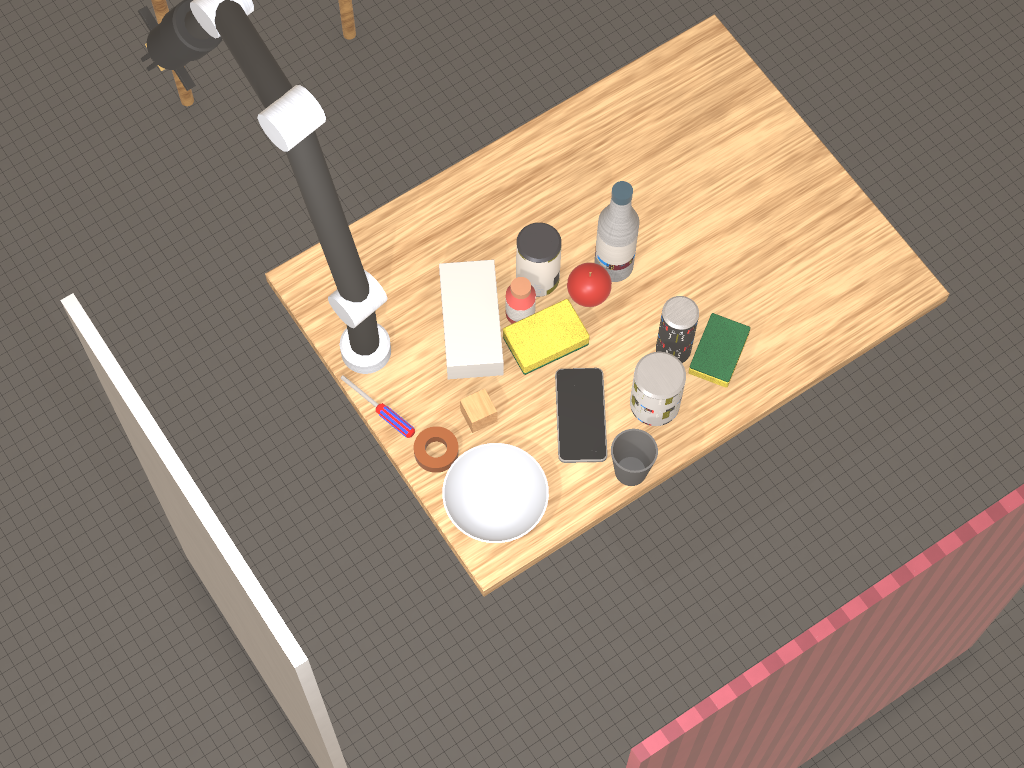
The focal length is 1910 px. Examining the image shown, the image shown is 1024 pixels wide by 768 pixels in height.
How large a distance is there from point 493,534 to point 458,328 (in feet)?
1.03

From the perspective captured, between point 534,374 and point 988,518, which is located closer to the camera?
point 988,518

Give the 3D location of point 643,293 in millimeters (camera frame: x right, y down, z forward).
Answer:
(199, -137, 2881)

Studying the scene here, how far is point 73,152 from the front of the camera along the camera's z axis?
402.5cm

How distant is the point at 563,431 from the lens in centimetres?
278.3

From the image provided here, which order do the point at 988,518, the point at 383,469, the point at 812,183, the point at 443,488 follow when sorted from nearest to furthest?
the point at 988,518 → the point at 443,488 → the point at 812,183 → the point at 383,469

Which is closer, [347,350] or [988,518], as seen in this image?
[988,518]

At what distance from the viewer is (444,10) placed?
4.17 metres

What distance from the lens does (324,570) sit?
3664mm

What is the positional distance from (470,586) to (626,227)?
1121mm

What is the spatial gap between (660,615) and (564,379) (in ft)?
3.12

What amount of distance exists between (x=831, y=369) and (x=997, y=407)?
1087 mm

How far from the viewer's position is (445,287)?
2830 mm

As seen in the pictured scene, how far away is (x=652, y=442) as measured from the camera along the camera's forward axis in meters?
2.70

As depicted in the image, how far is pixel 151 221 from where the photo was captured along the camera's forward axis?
396.1cm

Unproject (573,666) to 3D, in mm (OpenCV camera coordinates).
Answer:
(116, 532, 3591)

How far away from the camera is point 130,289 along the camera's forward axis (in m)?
3.90

